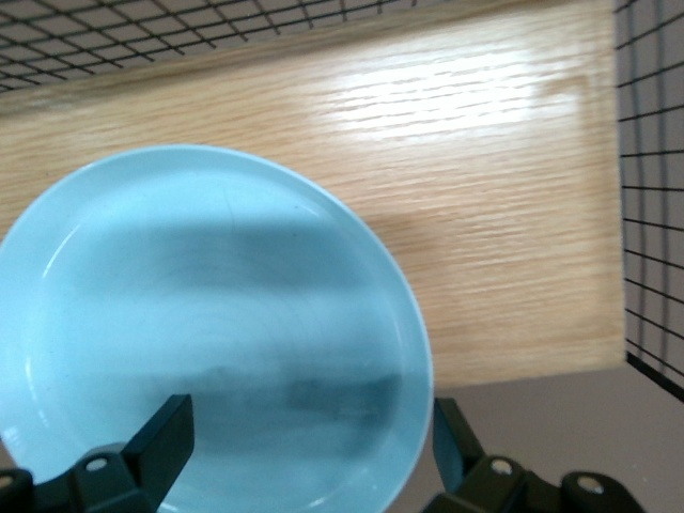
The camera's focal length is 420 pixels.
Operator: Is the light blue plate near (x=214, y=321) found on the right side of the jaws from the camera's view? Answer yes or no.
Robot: no
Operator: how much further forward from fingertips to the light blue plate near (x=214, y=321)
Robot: 1.5 cm
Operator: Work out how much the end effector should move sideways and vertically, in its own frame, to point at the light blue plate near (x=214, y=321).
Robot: 4.4 cm left, 3.2 cm up
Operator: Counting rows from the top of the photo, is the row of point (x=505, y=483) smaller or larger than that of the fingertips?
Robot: larger
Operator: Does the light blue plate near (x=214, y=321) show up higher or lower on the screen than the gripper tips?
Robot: higher
